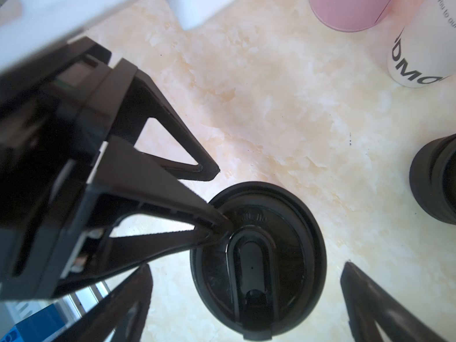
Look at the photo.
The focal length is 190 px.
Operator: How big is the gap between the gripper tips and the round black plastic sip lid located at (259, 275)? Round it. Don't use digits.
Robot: two centimetres
